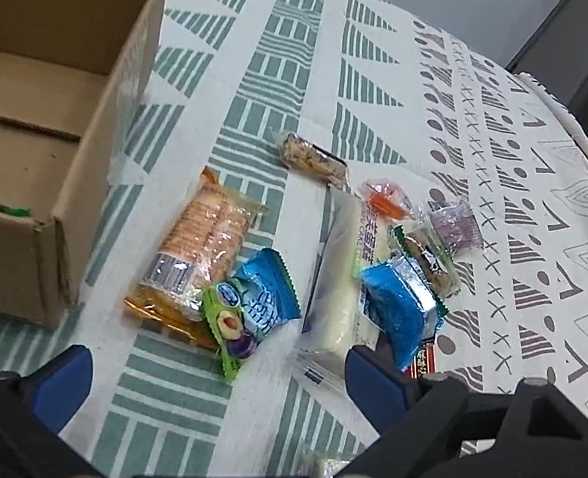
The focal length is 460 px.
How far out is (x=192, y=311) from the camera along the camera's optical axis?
8.12 inches

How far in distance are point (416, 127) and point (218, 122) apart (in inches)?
7.66

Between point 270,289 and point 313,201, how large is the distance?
0.322ft

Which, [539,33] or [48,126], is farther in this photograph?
[539,33]

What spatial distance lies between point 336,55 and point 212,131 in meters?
0.192

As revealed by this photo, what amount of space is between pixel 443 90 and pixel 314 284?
1.083 ft

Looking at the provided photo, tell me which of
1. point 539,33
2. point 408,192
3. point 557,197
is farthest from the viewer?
point 539,33

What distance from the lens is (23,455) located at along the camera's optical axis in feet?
0.195

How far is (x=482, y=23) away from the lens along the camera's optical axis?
4.620 feet

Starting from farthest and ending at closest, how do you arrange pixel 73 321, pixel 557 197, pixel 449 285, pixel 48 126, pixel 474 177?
pixel 557 197 > pixel 474 177 > pixel 449 285 > pixel 48 126 > pixel 73 321

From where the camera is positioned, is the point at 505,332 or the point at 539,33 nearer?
the point at 505,332

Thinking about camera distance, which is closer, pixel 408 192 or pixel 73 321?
pixel 73 321

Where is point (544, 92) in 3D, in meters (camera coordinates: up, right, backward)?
(0.229, 0.409, -0.637)

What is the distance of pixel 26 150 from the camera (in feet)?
0.761

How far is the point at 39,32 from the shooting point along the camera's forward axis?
0.825ft

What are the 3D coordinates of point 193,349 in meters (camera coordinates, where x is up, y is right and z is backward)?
(-0.054, -0.049, -0.219)

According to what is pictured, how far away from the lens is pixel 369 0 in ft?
1.786

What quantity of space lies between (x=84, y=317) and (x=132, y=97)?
116mm

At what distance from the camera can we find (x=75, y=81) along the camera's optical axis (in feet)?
0.891

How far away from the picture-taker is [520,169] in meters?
0.459

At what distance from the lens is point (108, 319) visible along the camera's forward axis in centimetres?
20.8

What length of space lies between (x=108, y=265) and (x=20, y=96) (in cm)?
13.2

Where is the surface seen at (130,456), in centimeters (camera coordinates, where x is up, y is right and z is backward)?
(-9.8, -7.0, -18.1)
